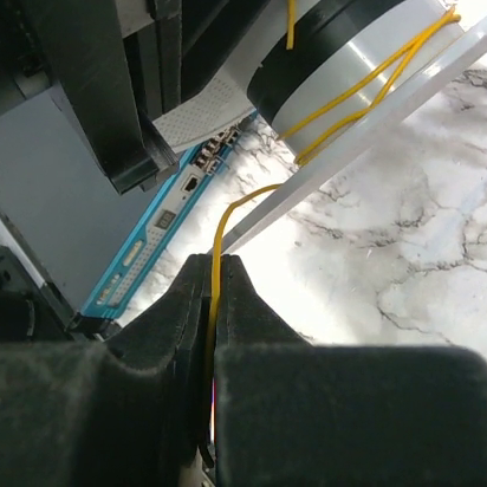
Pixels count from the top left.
(1) gripper pushed 200 millimetres where it points... still short of the white perforated spool @ <221, 105>?
1) Yes 2) No
Solution: 2
